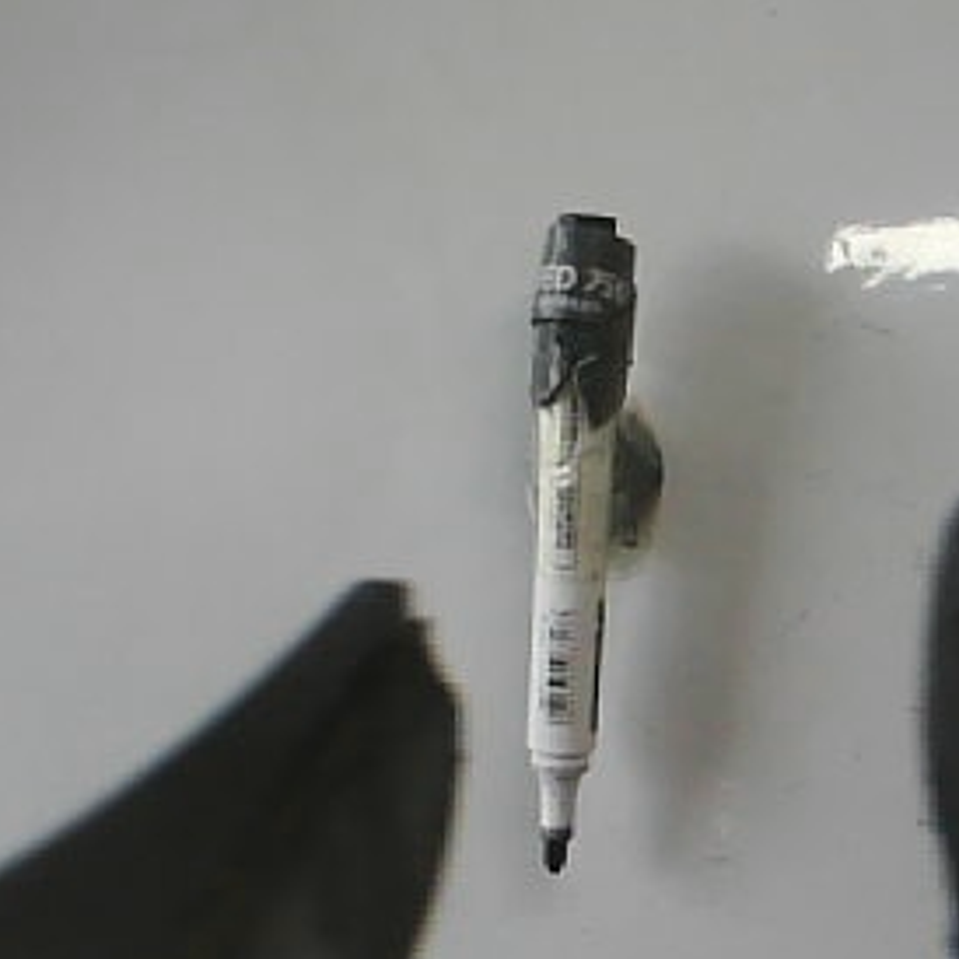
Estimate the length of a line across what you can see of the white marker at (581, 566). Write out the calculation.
Real size ≈ 11.9 cm
Edge pixels: (579, 782), (585, 215)
Size in pixels = √((585 - 579)² + (782 - 215)²) = 567 px
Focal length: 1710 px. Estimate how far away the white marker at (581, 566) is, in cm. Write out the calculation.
Distance from the camera = focal length · real size / size in pixels = 1710 · 11.9 / 567 = 35.9 cm
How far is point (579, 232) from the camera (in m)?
0.350
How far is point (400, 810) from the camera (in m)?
0.108
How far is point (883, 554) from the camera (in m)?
0.380
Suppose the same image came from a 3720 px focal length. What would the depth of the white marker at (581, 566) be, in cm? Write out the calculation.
Distance from the camera = focal length · real size / size in pixels = 3720 · 11.9 / 567 = 78.1 cm
